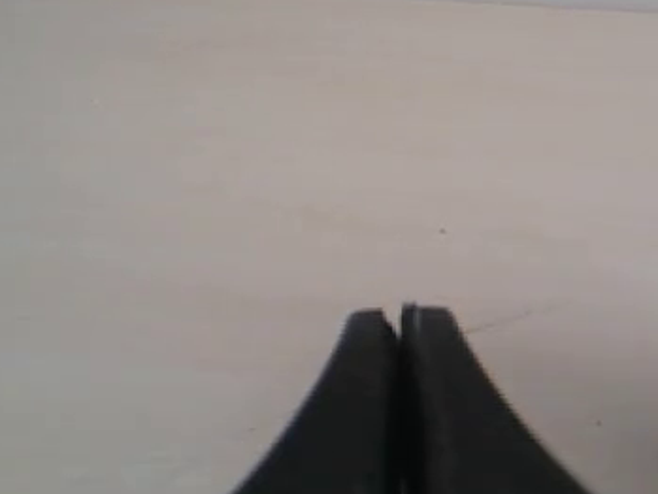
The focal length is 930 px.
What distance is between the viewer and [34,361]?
1.277ft

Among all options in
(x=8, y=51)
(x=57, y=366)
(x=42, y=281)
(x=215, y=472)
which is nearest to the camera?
(x=215, y=472)

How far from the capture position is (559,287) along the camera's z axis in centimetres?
41.6

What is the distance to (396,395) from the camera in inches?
3.80

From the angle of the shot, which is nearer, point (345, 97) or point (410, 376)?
point (410, 376)

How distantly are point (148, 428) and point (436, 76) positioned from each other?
0.302 m

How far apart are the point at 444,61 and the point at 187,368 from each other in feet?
0.968

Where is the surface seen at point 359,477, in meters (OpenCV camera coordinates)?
(0.003, 0.019, 0.081)

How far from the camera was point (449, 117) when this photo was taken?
0.532 meters

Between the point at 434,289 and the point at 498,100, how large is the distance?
0.579 ft

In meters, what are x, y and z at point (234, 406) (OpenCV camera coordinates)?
(-0.035, 0.060, 0.368)

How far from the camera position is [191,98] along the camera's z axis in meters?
0.552

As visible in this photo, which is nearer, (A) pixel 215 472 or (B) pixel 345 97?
(A) pixel 215 472

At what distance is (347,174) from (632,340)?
17.2 centimetres

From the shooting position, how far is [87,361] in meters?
0.388

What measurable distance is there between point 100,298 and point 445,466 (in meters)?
0.352

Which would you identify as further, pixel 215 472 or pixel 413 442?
pixel 215 472

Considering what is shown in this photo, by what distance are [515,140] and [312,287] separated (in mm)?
164

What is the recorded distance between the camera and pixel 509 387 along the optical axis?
371 mm

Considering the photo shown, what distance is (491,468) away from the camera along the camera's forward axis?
0.081 metres

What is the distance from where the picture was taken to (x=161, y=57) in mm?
594

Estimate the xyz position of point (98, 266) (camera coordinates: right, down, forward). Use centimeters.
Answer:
(-10.4, 0.8, 43.4)

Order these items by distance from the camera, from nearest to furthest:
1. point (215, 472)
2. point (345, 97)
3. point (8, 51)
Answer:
1. point (215, 472)
2. point (345, 97)
3. point (8, 51)
